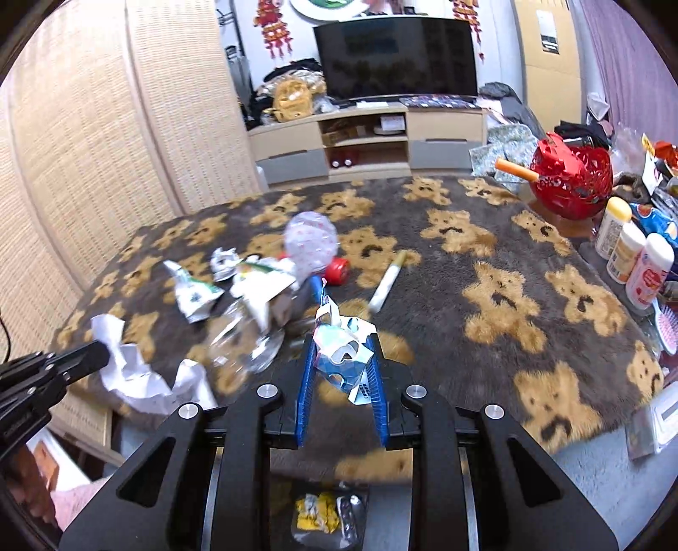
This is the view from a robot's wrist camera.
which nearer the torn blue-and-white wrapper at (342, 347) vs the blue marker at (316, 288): torn blue-and-white wrapper
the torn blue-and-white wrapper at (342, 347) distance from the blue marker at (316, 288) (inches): 7.5
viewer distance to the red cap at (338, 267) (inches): 12.2
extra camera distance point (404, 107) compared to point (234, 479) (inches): 45.7
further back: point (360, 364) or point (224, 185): point (224, 185)
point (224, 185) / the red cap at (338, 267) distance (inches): 35.1
